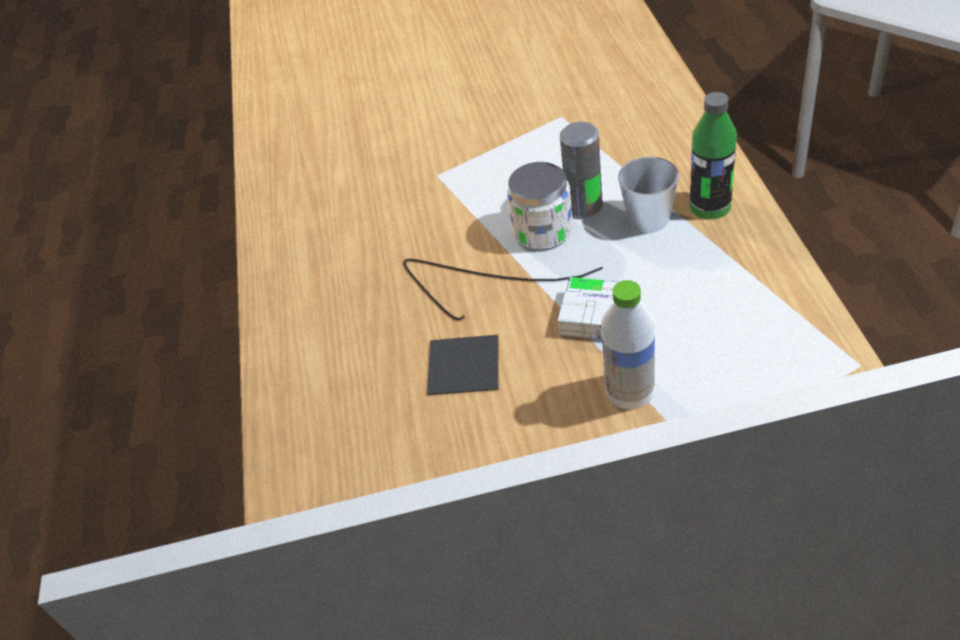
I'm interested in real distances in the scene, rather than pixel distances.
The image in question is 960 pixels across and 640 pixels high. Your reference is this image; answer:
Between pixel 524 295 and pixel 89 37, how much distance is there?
8.388 ft

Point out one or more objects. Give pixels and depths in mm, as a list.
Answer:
- bottle [713, 160]: 1235 mm
- jar [540, 205]: 1257 mm

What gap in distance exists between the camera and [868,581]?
0.82 meters

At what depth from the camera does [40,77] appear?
3065mm

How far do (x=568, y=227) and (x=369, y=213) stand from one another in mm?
313

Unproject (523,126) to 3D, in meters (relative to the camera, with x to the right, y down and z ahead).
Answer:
(0.070, -0.311, 1.514)

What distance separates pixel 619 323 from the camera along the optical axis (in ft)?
3.35

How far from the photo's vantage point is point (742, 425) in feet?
2.00

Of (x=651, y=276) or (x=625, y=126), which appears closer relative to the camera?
(x=651, y=276)

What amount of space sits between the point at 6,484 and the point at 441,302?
3.946 ft

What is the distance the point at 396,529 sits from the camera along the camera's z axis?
2.011 feet

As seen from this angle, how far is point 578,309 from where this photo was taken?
3.917 ft

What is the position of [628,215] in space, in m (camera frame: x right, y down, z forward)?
(0.205, -0.145, 1.305)

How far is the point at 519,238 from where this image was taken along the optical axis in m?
1.32

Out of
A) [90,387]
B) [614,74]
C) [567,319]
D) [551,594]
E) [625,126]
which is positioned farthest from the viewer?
[90,387]

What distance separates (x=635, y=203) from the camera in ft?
4.15

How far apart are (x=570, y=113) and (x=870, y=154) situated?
1087 mm

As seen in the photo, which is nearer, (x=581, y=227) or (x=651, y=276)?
(x=651, y=276)
